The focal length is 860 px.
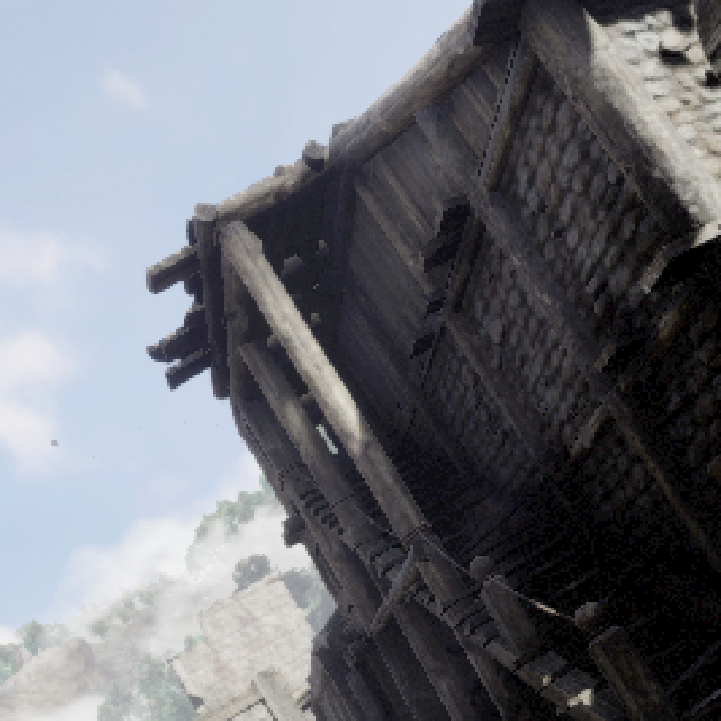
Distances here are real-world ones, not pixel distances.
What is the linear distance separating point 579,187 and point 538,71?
3.68 ft

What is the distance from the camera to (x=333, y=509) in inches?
533

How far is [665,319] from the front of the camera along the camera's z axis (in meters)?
7.97

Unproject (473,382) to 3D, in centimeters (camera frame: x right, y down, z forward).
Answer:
(166, 34, 1250)

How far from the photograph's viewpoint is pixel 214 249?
13398 millimetres

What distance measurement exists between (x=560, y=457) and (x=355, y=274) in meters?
5.82

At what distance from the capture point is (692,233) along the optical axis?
6.92 meters

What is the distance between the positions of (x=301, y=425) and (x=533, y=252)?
18.1ft

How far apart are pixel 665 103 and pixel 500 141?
2.12m

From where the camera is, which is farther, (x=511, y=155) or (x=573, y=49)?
(x=511, y=155)

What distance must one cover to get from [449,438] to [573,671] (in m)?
6.25

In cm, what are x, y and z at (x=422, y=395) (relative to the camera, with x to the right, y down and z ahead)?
(108, 63, 1455)

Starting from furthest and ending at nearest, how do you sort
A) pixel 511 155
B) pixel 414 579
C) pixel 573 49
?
pixel 414 579 > pixel 511 155 > pixel 573 49

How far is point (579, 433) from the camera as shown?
403 inches

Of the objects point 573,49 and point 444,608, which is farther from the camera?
point 444,608

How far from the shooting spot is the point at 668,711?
22.0ft

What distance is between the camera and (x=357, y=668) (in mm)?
16787

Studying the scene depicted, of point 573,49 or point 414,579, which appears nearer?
point 573,49

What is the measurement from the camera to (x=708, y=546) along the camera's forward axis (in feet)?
27.5

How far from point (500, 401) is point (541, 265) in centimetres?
259

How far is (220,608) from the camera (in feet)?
133

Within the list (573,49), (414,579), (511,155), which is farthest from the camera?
(414,579)

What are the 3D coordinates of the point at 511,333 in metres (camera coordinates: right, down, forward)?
(1.97, -0.31, 11.20)
